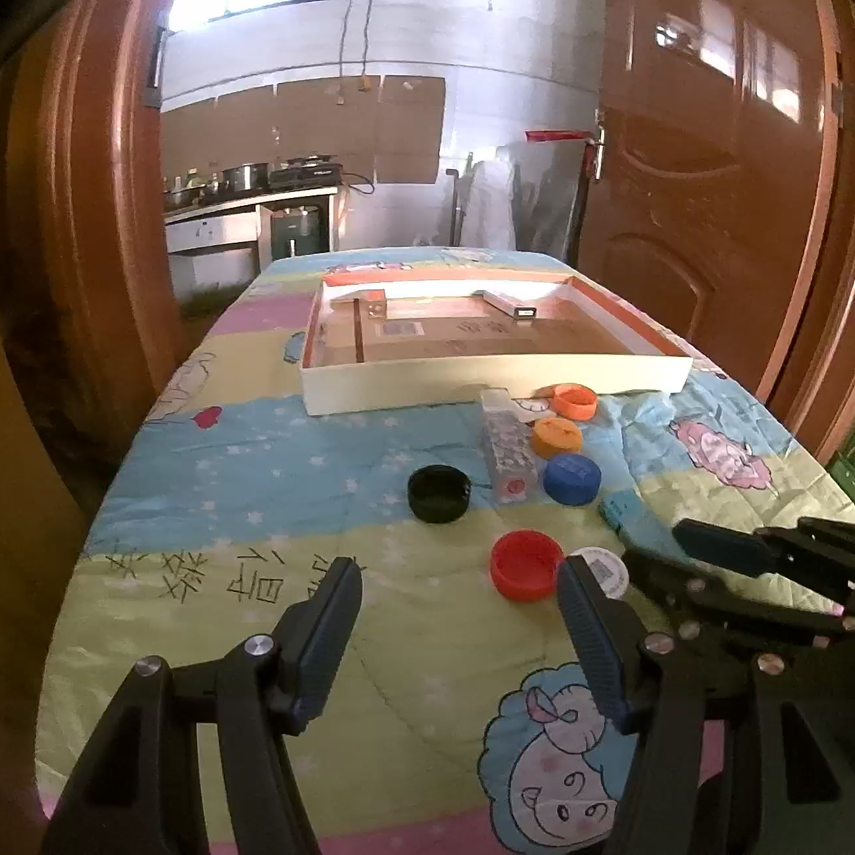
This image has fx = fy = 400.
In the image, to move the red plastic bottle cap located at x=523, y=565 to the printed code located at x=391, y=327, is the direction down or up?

up

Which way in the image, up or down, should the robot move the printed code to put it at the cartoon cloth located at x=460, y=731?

down

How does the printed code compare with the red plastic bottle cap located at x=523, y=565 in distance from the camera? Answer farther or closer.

farther

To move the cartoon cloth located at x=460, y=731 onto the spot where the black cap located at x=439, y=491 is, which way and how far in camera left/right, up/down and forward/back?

1.1 centimeters to the left, then 7.6 centimeters up, then 7.8 centimeters forward

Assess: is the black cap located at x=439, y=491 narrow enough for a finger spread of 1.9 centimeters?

no

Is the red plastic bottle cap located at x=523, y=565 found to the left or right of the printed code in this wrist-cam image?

right

